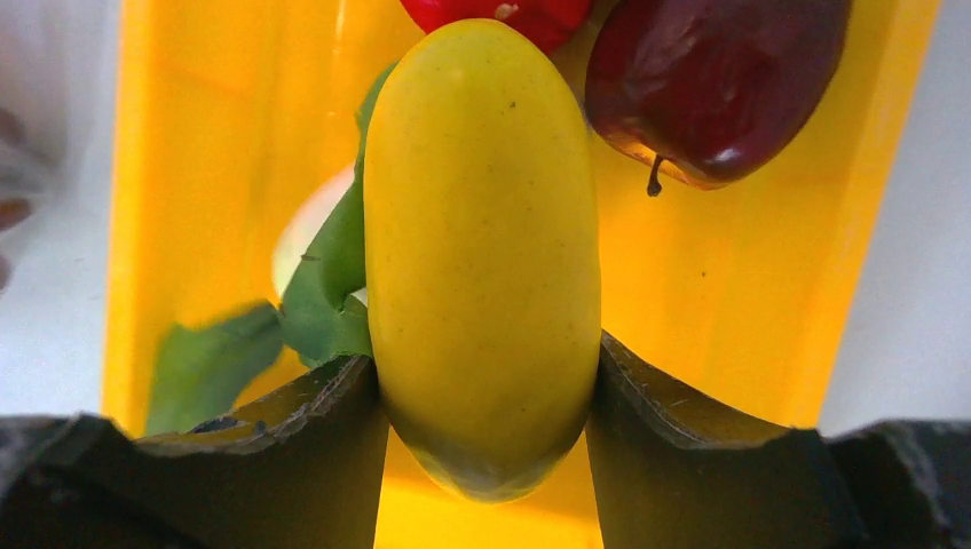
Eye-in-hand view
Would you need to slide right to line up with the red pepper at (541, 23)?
Yes

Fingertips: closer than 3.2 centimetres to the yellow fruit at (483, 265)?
No

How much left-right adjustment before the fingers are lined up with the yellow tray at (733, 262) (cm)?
Right: 10.2 centimetres

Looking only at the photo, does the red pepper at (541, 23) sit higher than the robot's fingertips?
Yes

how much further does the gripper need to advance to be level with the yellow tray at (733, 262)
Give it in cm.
Approximately 5.3 centimetres

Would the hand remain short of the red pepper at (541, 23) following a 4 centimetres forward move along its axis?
Yes

